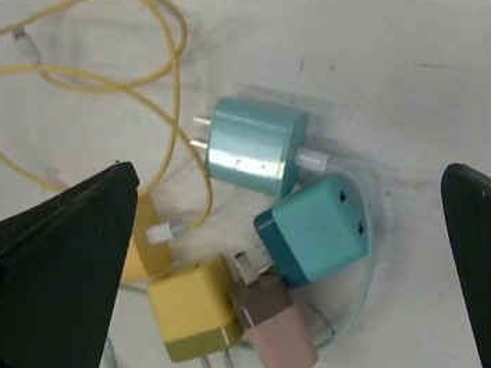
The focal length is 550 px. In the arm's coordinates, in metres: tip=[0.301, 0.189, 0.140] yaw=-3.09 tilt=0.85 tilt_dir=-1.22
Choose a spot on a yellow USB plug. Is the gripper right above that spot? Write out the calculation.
Yellow USB plug: at (191, 302)
Spot straight below the gripper: (374, 131)
Error right in the picture ≈ -0.090 m
Error up in the picture ≈ -0.090 m
Picture right, in the arm's axes = (cos(yaw), sin(yaw)) = (cos(-3.09), sin(-3.09)) = (-0.999, -0.052)
Picture up, in the arm's axes = (-sin(yaw), cos(yaw)) = (0.052, -0.999)
Move = error right × picture right + error up × picture up = -0.090 × (-0.999, -0.052) + (-0.090) × (0.052, -0.999) = (0.085, 0.095) m
Target = tip + move = (0.301, 0.189) + (0.085, 0.095) = (0.386, 0.284) m
Distance to move = √(0.085² + 0.095²) = 0.127 m
Lined up (within 0.02 m)? 0.127 ≥ 0.02, so no
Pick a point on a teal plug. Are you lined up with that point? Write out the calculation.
Teal plug: at (312, 235)
Spot straight below the gripper: (374, 131)
Error right in the picture ≈ -0.025 m
Error up in the picture ≈ -0.049 m
Picture right, in the arm's axes = (cos(yaw), sin(yaw)) = (cos(-3.09), sin(-3.09)) = (-0.999, -0.052)
Picture up, in the arm's axes = (-sin(yaw), cos(yaw)) = (0.052, -0.999)
Move = error right × picture right + error up × picture up = -0.025 × (-0.999, -0.052) + (-0.049) × (0.052, -0.999) = (0.022, 0.050) m
Target = tip + move = (0.301, 0.189) + (0.022, 0.050) = (0.323, 0.239) m
Distance to move = √(0.022² + 0.050²) = 0.055 m
Lined up (within 0.02 m)? 0.055 ≥ 0.02, so no
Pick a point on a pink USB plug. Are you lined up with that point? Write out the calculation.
Pink USB plug: at (269, 313)
Spot straight below the gripper: (374, 131)
Error right in the picture ≈ -0.045 m
Error up in the picture ≈ -0.087 m
Picture right, in the arm's axes = (cos(yaw), sin(yaw)) = (cos(-3.09), sin(-3.09)) = (-0.999, -0.052)
Picture up, in the arm's axes = (-sin(yaw), cos(yaw)) = (0.052, -0.999)
Move = error right × picture right + error up × picture up = -0.045 × (-0.999, -0.052) + (-0.087) × (0.052, -0.999) = (0.040, 0.089) m
Target = tip + move = (0.301, 0.189) + (0.040, 0.089) = (0.341, 0.278) m
Distance to move = √(0.040² + 0.089²) = 0.098 m
Lined up (within 0.02 m)? 0.098 ≥ 0.02, so no
